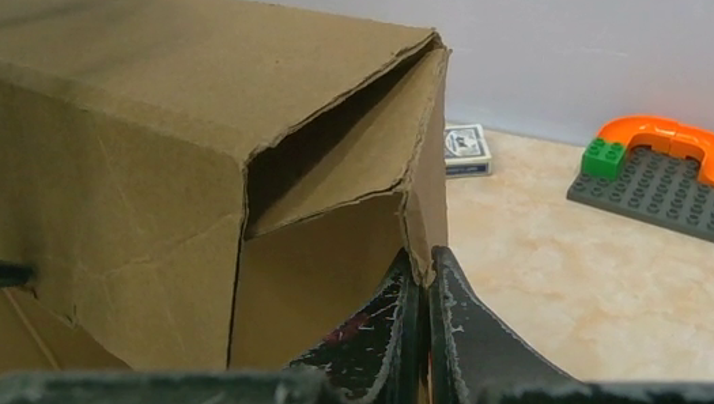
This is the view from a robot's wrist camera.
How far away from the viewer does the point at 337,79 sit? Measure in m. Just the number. 0.125
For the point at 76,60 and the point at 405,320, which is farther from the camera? point at 76,60
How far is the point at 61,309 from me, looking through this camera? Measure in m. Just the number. 0.164
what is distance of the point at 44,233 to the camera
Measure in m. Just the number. 0.157
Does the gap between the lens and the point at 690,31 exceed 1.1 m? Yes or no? No
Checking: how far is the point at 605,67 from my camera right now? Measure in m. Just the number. 0.537
